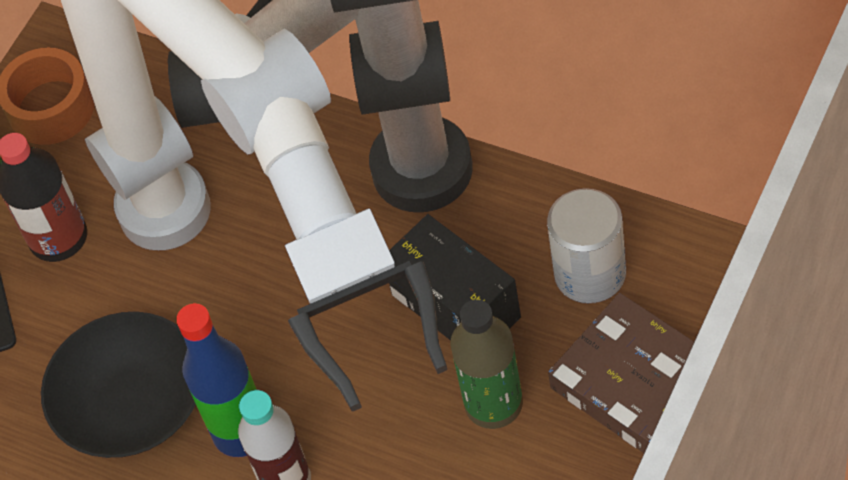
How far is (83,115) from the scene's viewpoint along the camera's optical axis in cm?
237.4

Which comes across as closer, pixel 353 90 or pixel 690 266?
pixel 690 266

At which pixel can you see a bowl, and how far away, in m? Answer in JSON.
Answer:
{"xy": [118, 385], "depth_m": 2.198}

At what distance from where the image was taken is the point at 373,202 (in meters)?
2.285

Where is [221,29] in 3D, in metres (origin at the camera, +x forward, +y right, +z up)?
(1.785, -0.170, 0.177)

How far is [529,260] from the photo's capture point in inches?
87.51

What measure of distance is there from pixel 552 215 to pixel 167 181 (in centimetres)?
41.2

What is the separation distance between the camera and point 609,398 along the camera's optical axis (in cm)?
208.5

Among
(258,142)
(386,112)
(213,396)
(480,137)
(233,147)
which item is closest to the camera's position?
(258,142)

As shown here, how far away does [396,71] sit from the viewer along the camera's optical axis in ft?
6.840

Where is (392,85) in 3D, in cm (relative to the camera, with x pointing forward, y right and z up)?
(210.2, -3.1, 15.3)

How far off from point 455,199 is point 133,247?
35.1 cm

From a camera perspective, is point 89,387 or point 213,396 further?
point 89,387

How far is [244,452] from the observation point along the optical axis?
2.134 metres

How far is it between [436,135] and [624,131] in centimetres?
112.2

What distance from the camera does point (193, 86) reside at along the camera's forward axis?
2.208 m

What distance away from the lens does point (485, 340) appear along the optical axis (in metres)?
2.001

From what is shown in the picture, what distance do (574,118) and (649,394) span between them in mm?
1275
